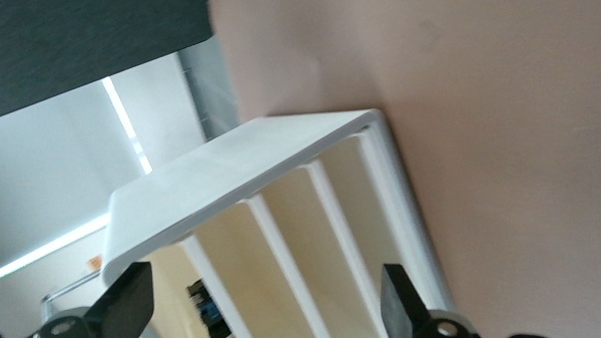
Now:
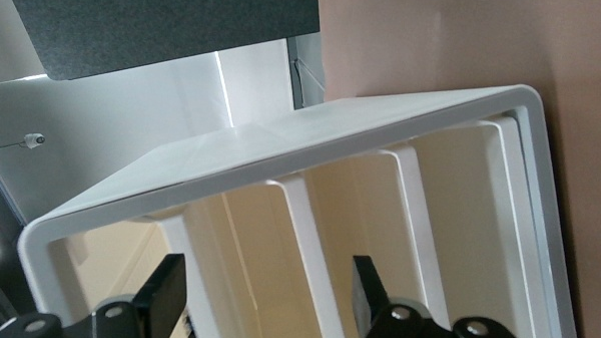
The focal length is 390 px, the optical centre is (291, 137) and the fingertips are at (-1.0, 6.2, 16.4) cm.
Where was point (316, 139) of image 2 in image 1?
[262, 169]
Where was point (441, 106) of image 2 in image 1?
[330, 131]
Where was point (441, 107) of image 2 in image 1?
[330, 132]
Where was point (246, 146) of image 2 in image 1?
[211, 180]
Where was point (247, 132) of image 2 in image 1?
[198, 166]
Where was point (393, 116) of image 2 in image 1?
[303, 143]
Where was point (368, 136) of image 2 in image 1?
[292, 160]
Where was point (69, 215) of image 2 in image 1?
[126, 253]
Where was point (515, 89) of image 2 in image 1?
[368, 112]
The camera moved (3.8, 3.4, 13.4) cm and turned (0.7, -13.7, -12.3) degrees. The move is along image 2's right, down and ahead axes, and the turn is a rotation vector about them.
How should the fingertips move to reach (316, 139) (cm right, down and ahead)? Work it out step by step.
Match in image 1: (262, 169)
Lens distortion: small
With the camera's turn undone = (262, 169) rotated by (-0.7, 13.7, 12.3) degrees = (348, 177)
Parallax in y = 177 - 139 = 38 px
Pixels from centre = 177 - 137 = 40 px
Depth = (focal length × move down - pixels from centre × move ahead) / parallax = (390 × 3.4 - 40 × 13.4) / 38 = (1326 - 536) / 38 = 790 / 38 = 20.8 cm
Right of the camera = (x - centre x) × depth / focal length = (316 - 291) × 20.8 / 390 = 1.3 cm
Down from the camera = (y - centre y) × depth / focal length = (139 - 137) × 20.8 / 390 = 0.1 cm
Offset = (right, down, depth) - fingertips = (1.3, 0.1, 20.8) - (-1.0, 6.2, 16.4) = (2.3, -6.1, 4.4) cm
Between the fingers? no
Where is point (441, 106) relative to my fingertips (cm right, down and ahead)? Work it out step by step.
Match in image 1: (330, 131)
Lens distortion: small
With the camera's turn undone = (330, 131) rotated by (-0.7, 13.7, 12.3) degrees = (428, 155)
Parallax in y = 155 - 106 = 49 px
Pixels from centre = 155 - 137 = 18 px
Depth = (focal length × move down - pixels from centre × move ahead) / parallax = (390 × 3.4 - 18 × 13.4) / 49 = (1326 - 241.2) / 49 = 1084.8 / 49 = 22.1 cm
Right of the camera = (x - centre x) × depth / focal length = (441 - 291) × 22.1 / 390 = 8.5 cm
Down from the camera = (y - centre y) × depth / focal length = (106 - 137) × 22.1 / 390 = -1.8 cm
Offset = (right, down, depth) - fingertips = (8.5, -1.8, 22.1) - (-1.0, 6.2, 16.4) = (9.5, -8.0, 5.7) cm
Between the fingers? no
